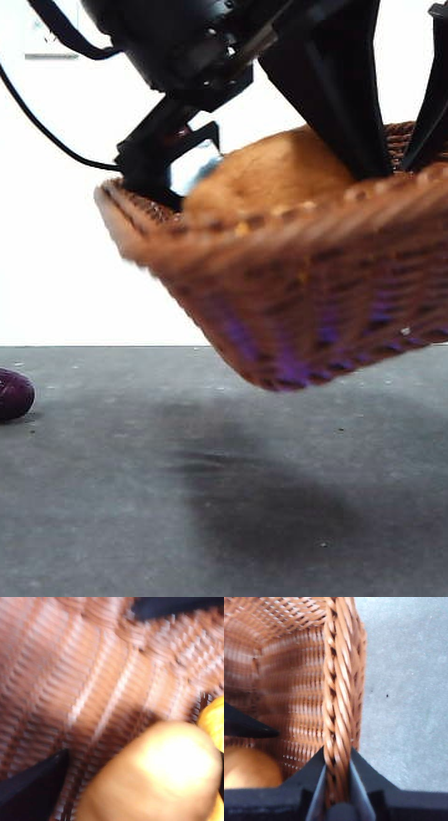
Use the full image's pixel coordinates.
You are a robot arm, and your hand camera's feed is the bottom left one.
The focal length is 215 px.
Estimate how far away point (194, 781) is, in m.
0.089
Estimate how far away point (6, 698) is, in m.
0.123
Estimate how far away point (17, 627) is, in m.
0.123
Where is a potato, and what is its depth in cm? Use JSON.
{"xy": [164, 786], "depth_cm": 8.6}
